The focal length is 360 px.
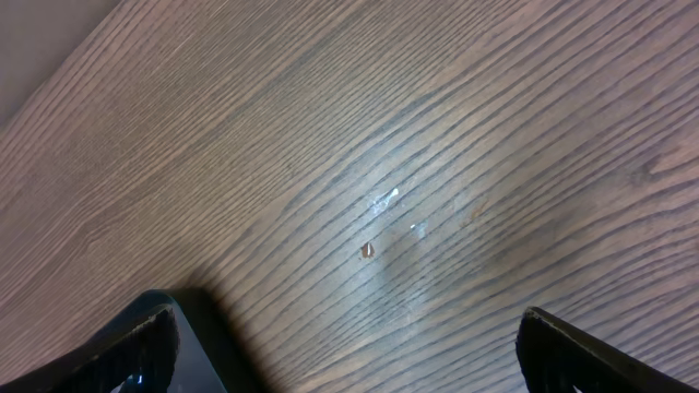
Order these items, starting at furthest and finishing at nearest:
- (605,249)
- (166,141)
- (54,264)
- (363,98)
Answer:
(54,264) → (166,141) → (363,98) → (605,249)

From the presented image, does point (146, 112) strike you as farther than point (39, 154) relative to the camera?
No

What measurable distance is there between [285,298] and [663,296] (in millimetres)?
243

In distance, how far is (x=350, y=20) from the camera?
26.6cm

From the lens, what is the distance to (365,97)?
261mm

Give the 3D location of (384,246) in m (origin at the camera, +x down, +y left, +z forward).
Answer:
(0.036, -0.027, 0.253)

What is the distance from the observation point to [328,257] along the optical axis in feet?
0.868

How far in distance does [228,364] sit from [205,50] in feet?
0.827

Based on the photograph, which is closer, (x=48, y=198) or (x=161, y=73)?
(x=161, y=73)

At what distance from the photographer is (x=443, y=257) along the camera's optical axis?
0.242 meters

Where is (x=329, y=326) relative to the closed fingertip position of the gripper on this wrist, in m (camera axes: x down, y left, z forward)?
(0.063, 0.013, 0.168)

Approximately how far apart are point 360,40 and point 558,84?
0.138m

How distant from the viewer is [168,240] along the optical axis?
11.99 inches

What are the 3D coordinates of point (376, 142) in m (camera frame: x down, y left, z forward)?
(-0.038, -0.022, 0.257)

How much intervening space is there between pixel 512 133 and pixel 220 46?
0.789 feet

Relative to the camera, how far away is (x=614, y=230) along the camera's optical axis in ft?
0.704

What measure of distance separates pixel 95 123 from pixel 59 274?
15.0 cm

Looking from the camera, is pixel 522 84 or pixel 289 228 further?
pixel 289 228

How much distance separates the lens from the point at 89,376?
0.207 ft

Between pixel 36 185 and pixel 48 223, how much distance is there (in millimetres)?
42

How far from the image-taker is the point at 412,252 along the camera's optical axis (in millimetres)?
248

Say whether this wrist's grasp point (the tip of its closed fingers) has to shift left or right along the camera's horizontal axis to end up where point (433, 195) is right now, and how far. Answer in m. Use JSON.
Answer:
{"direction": "right", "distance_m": 0.060}

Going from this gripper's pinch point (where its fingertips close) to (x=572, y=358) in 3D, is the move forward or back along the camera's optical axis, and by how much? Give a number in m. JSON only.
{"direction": "back", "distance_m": 0.022}

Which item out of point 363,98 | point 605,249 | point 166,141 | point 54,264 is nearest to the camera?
point 605,249

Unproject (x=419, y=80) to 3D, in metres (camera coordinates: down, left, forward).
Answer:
(-0.081, -0.052, 0.250)

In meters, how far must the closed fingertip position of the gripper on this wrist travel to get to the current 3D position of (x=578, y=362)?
0.053

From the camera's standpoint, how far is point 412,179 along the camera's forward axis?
0.249 meters
